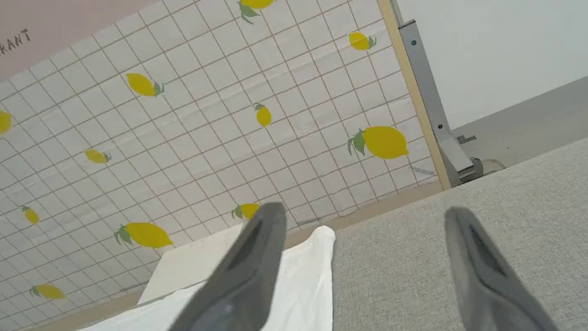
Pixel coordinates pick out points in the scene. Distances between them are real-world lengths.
Between point (550, 213) and point (4, 55), the distance is 0.929 m.
Measured from the camera, point (551, 123) is 0.932 m away.
Straight-line distance, point (49, 56) to point (574, 237): 0.883 m.
